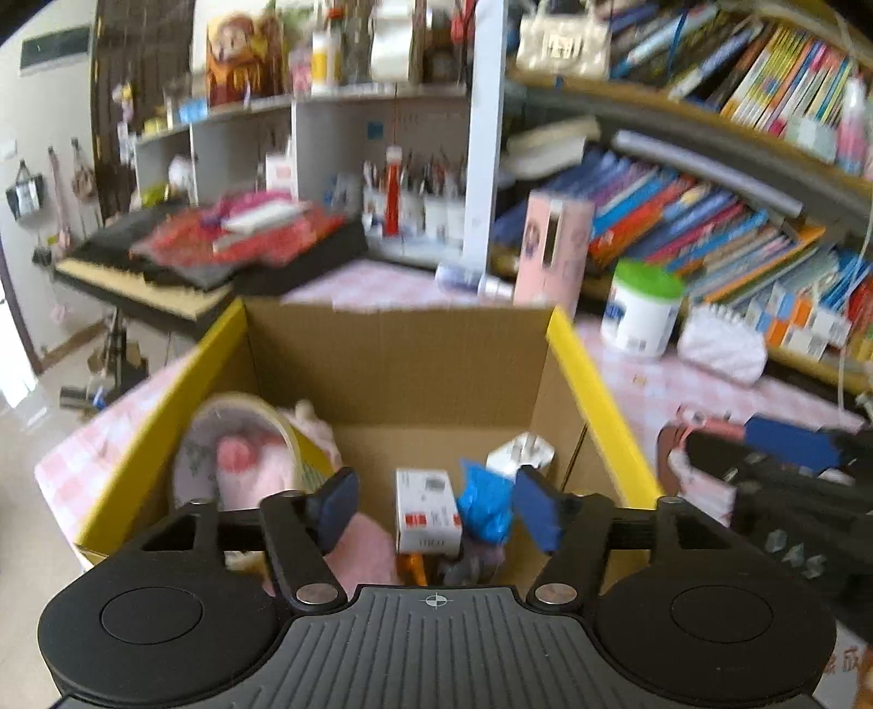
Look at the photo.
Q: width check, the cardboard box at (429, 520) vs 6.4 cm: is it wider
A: No.
